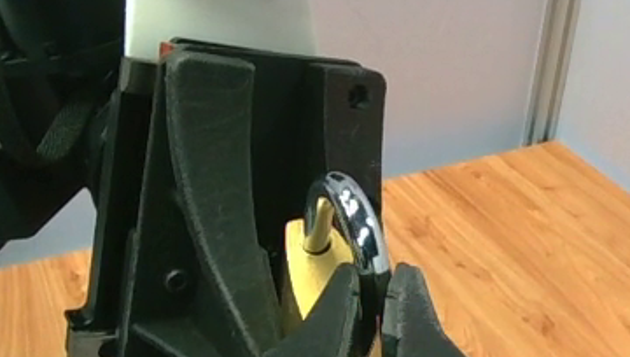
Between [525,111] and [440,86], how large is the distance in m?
0.16

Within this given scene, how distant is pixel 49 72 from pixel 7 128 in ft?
0.08

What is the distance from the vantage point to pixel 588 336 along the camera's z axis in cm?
61.3

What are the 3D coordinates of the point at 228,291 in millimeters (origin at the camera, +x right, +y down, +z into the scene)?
(-18, 25, 167)

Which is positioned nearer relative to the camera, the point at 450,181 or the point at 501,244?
the point at 501,244

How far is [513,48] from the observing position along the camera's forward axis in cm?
94.8

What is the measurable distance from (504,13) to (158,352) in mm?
815

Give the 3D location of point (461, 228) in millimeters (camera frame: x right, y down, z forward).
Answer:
(147, 50, 738)

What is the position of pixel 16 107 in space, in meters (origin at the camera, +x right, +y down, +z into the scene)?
(-0.094, -0.023, 0.255)

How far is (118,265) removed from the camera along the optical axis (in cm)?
19.7

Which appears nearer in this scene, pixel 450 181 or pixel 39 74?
pixel 39 74

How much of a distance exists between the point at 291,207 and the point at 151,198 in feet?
0.14

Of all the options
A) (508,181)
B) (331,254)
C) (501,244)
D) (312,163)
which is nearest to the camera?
(331,254)

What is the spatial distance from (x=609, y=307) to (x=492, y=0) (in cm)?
42.1

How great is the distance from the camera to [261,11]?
8.07 inches

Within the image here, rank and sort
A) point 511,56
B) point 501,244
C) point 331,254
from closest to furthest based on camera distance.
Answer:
1. point 331,254
2. point 501,244
3. point 511,56

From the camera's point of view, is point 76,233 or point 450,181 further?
point 450,181

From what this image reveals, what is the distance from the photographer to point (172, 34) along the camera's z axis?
194 millimetres

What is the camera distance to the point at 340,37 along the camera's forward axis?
33.18 inches

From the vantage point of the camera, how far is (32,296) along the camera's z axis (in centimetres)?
68.0

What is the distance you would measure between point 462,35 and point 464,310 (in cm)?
39.4

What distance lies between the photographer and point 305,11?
0.21 m

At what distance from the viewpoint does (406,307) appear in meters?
0.12
